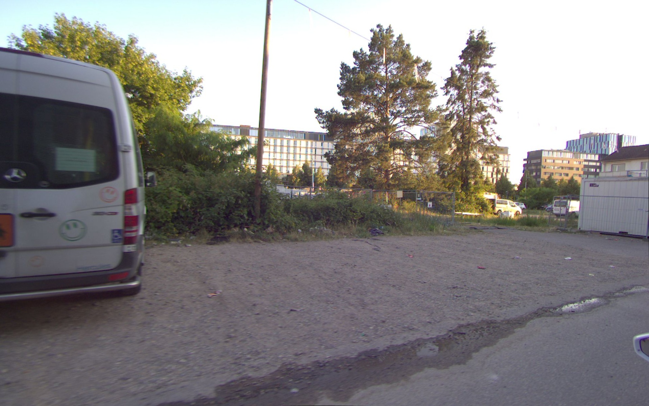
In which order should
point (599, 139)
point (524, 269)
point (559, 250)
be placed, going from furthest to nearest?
1. point (599, 139)
2. point (559, 250)
3. point (524, 269)

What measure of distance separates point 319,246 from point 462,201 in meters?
26.3

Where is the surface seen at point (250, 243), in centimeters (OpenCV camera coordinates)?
(-198, 95, 858)

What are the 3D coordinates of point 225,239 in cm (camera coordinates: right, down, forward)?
(-271, 87, 889)

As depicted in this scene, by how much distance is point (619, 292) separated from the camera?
5965mm

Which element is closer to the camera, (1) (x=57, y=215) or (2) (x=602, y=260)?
(1) (x=57, y=215)

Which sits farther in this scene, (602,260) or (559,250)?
(559,250)

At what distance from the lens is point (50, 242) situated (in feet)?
10.3

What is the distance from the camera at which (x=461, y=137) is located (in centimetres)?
3725

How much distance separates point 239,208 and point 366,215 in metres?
5.61

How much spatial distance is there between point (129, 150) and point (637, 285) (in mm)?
9039

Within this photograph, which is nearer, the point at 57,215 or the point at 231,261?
the point at 57,215

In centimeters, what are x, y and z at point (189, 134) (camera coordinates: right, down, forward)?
(-657, -325, 1584)

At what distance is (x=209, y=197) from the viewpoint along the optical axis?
10.1m

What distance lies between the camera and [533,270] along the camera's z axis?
286 inches

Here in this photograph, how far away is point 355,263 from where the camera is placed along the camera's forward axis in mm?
6980

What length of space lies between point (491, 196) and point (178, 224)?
35.5 meters

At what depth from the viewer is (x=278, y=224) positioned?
10.3m

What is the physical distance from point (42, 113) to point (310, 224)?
28.0 ft

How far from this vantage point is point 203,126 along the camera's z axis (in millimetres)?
17968

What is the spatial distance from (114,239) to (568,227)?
21204 mm

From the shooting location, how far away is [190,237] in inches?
345

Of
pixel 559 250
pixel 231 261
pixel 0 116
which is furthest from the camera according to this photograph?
pixel 559 250
